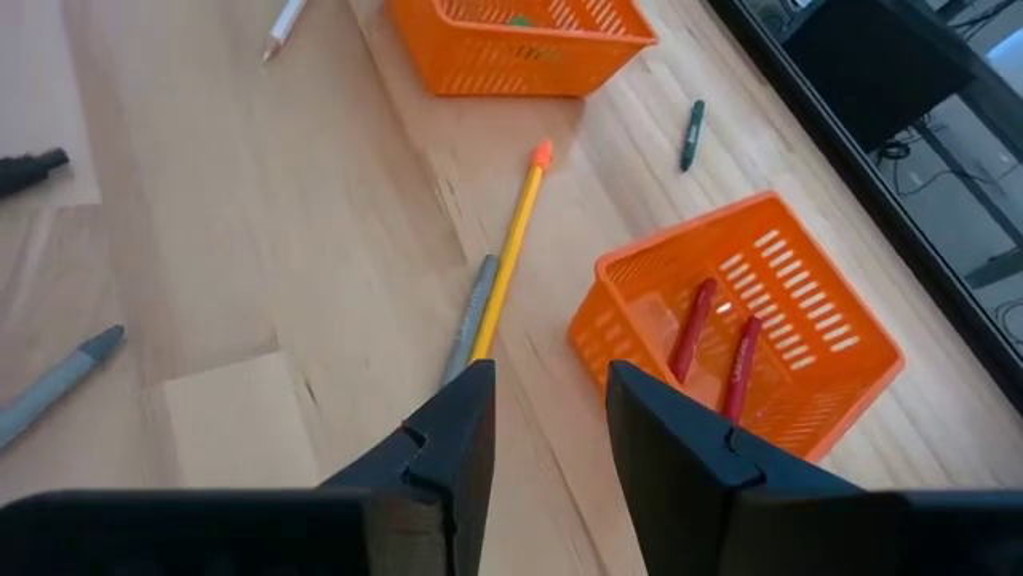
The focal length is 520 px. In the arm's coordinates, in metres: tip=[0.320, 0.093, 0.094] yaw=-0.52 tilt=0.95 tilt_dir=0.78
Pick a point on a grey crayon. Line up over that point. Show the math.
Grey crayon: at (69, 373)
Spot straight below the gripper: (433, 480)
Error right in the image ≈ -0.124 m
Error up in the image ≈ 0.023 m
Image right, in the arm's axes = (cos(yaw), sin(yaw)) = (cos(-0.52), sin(-0.52)) = (0.868, -0.497)
Image up, in the arm's axes = (-sin(yaw), cos(yaw)) = (0.497, 0.868)
Move = error right × image right + error up × image up = -0.124 × (0.868, -0.497) + 0.023 × (0.497, 0.868) = (-0.096, 0.082) m
New position = tip + move = (0.320, 0.093) + (-0.096, 0.082) = (0.224, 0.175) m
Length of the move = √((-0.096)² + 0.082²) = 0.126 m
Lined up to begin with (within 0.02 m)? 0.126 ≥ 0.02, so no
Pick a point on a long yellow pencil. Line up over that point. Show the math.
Long yellow pencil: at (545, 151)
Spot straight below the gripper: (433, 480)
Error right in the image ≈ 0.052 m
Error up in the image ≈ 0.189 m
Image right, in the arm's axes = (cos(yaw), sin(yaw)) = (cos(-0.52), sin(-0.52)) = (0.868, -0.497)
Image up, in the arm's axes = (-sin(yaw), cos(yaw)) = (0.497, 0.868)
Move = error right × image right + error up × image up = 0.052 × (0.868, -0.497) + 0.189 × (0.497, 0.868) = (0.139, 0.138) m
New position = tip + move = (0.320, 0.093) + (0.139, 0.138) = (0.459, 0.231) m
Length of the move = √(0.139² + 0.138²) = 0.196 m
Lined up to begin with (within 0.02 m)? 0.196 ≥ 0.02, so no
